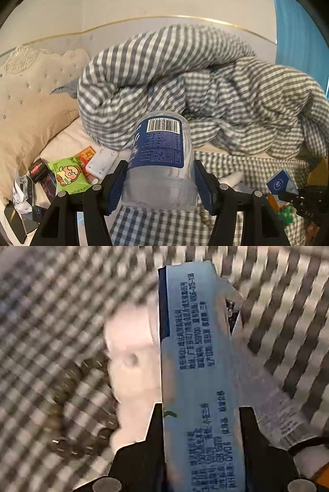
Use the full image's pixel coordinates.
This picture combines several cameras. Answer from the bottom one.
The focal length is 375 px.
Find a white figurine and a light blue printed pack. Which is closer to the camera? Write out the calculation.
White figurine: pixel (138, 374), depth ≈ 23.4 cm
Light blue printed pack: pixel (198, 350), depth ≈ 10.2 cm
Comparison: 10.2 < 23.4
Closer to the camera: light blue printed pack
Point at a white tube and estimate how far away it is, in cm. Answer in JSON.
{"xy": [273, 398], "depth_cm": 23.6}
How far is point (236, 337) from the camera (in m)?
0.276
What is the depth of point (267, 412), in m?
0.229
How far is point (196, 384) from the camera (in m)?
0.098
